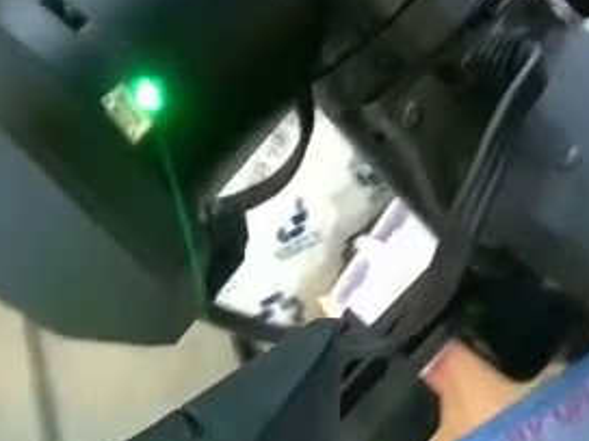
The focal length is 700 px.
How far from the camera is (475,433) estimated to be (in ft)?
0.39

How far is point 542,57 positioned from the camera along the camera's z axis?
0.14 m

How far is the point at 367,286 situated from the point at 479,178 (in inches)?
6.88

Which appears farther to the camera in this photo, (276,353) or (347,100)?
(347,100)

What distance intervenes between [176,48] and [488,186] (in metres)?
0.06

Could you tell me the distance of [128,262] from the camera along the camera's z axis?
0.12 metres

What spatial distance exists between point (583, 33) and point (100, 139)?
0.10 m

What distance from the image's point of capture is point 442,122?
0.478ft

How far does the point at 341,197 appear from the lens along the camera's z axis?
0.31 m

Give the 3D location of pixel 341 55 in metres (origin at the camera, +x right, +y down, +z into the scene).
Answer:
(0.010, -0.034, 0.146)

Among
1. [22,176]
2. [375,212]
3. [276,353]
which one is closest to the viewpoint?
[276,353]

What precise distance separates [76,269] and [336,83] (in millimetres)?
61

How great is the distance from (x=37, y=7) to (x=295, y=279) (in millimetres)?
214

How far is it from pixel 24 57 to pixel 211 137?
2.9 cm

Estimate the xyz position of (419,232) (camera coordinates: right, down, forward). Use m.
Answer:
(0.053, 0.005, 0.292)

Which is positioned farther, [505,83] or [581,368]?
[505,83]

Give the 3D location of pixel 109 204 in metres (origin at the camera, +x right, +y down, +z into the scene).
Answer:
(-0.028, -0.002, 0.118)

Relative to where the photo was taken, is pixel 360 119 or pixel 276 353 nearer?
pixel 276 353

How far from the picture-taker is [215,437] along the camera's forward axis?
0.227ft

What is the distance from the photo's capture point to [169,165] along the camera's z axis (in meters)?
0.12

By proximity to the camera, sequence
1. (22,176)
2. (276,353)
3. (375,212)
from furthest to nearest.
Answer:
1. (375,212)
2. (22,176)
3. (276,353)

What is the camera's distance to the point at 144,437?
0.07 m

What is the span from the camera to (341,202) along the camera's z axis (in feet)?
1.00
